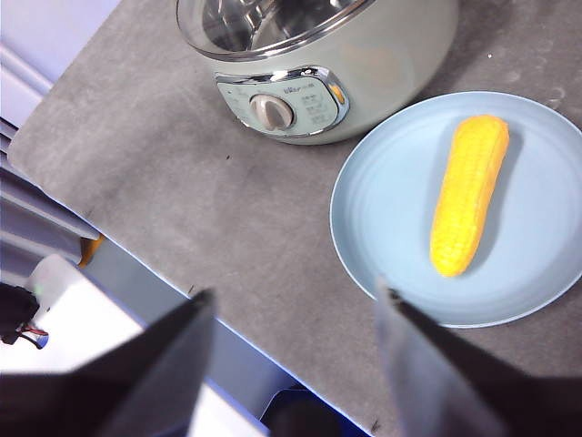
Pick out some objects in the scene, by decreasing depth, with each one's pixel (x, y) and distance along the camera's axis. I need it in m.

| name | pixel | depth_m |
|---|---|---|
| light blue plate | [386, 193] | 0.368 |
| yellow corn cob | [480, 143] | 0.311 |

